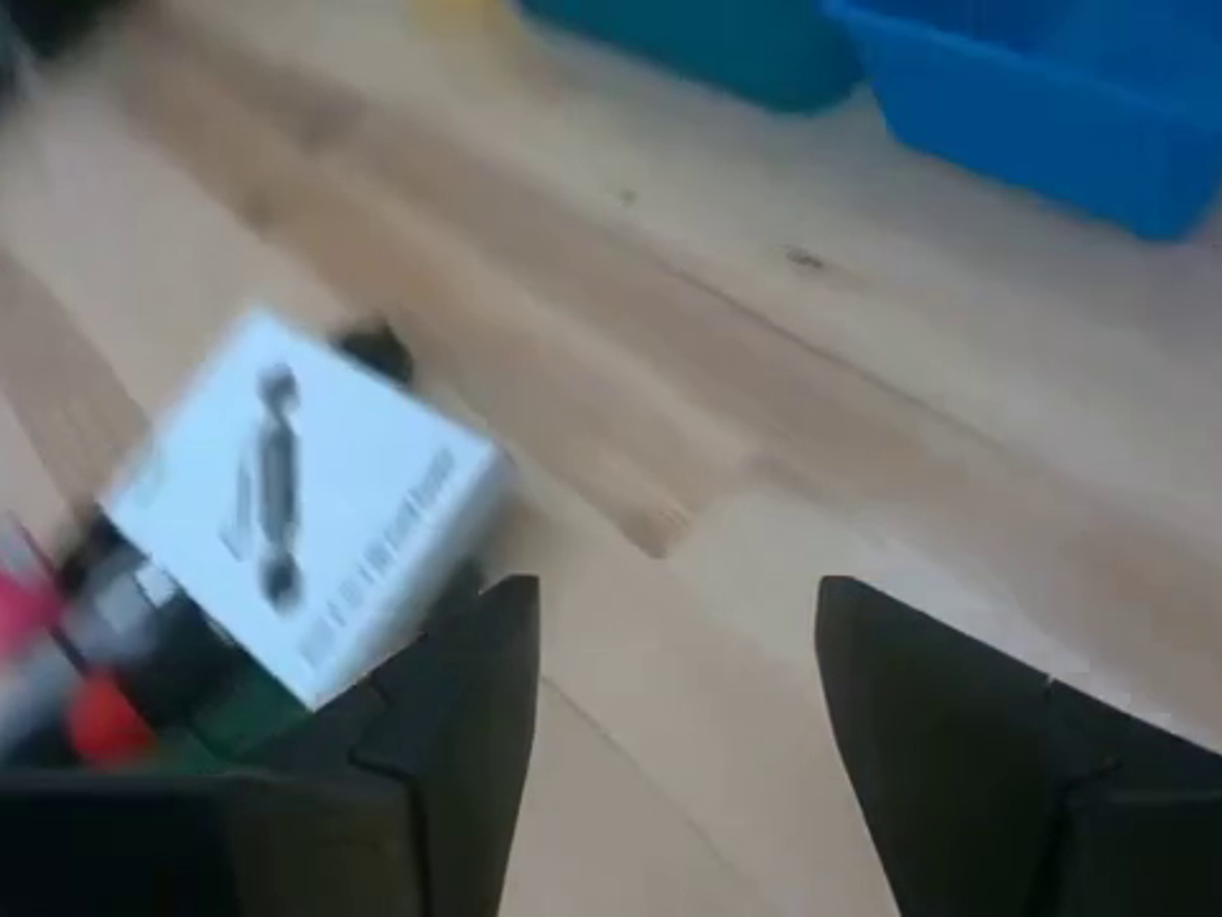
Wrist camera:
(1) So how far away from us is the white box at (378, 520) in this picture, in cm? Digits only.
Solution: 23.1
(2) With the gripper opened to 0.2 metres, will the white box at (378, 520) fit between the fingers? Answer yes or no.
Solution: Yes
